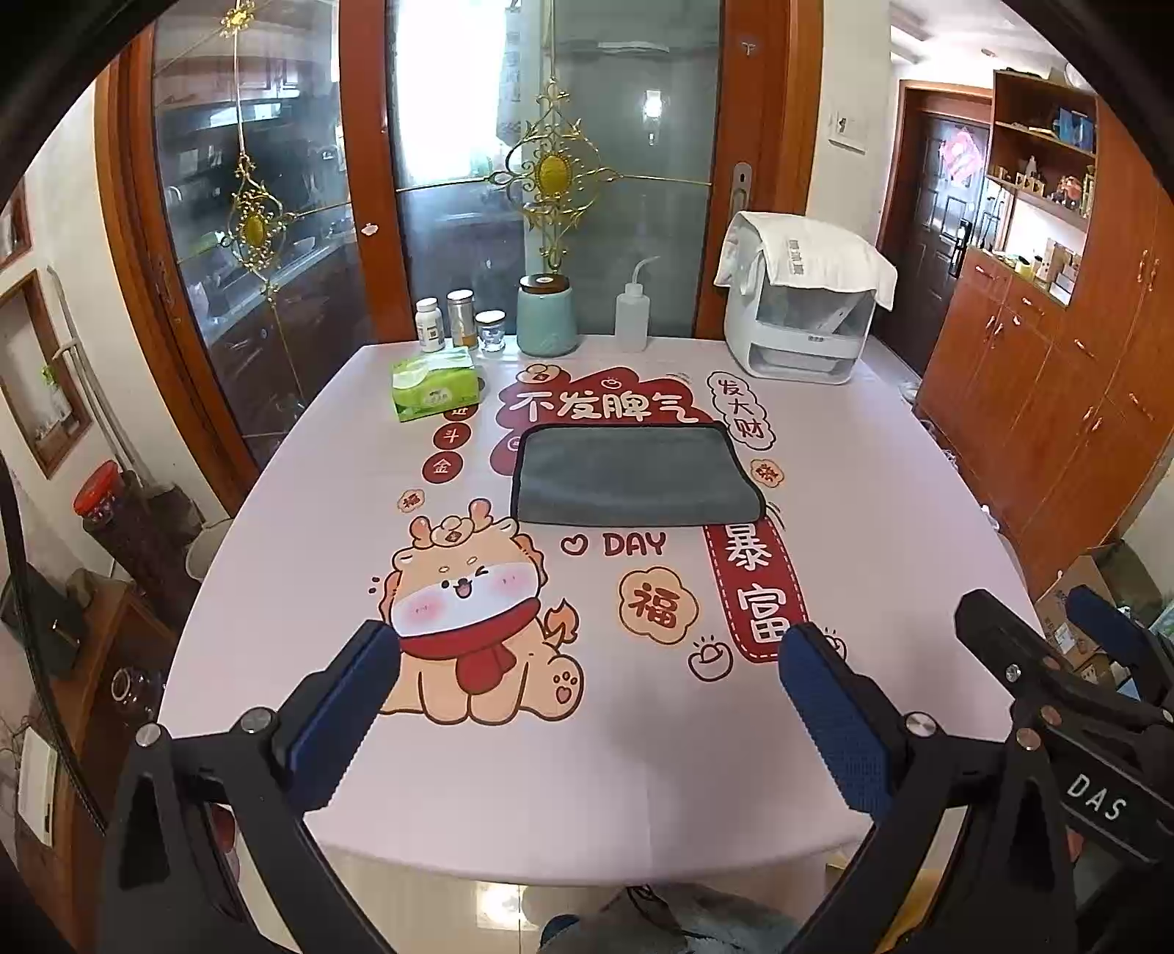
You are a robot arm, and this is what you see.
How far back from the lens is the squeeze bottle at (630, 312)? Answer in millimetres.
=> The camera is 763 mm from the squeeze bottle at (630, 312).
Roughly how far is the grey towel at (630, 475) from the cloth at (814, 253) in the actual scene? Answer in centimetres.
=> 48.2 cm or so.
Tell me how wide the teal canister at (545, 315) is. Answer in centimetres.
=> Probably around 10.1 cm.
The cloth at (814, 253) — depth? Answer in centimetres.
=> Approximately 58.1 cm.
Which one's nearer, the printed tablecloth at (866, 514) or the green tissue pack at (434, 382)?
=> The printed tablecloth, I think.
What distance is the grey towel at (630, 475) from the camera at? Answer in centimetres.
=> The grey towel at (630, 475) sits about 55.6 cm away.
